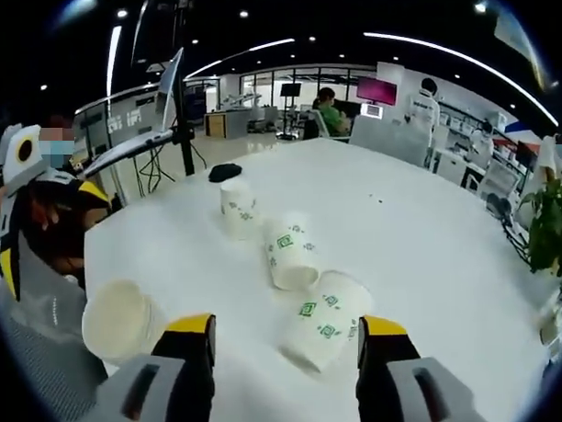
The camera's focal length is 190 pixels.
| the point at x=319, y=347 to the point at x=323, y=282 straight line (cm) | 6.5 |
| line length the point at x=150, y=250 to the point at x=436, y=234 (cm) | 58.0 |
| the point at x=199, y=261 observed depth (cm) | 26.6 |
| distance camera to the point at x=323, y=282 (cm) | 17.3 |
